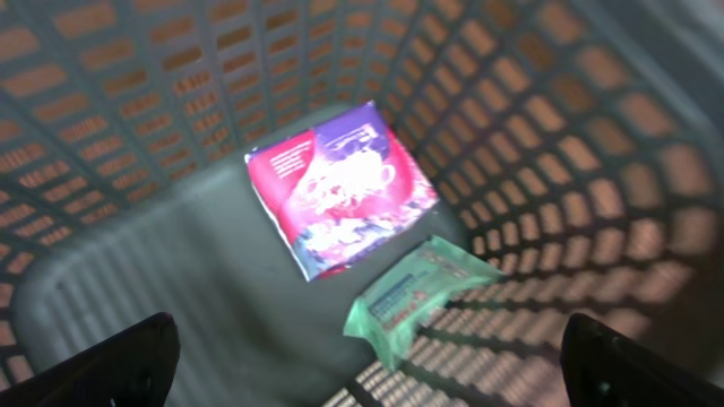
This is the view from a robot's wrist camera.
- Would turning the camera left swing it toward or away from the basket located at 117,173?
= toward
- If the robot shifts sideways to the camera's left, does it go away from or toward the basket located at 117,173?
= toward
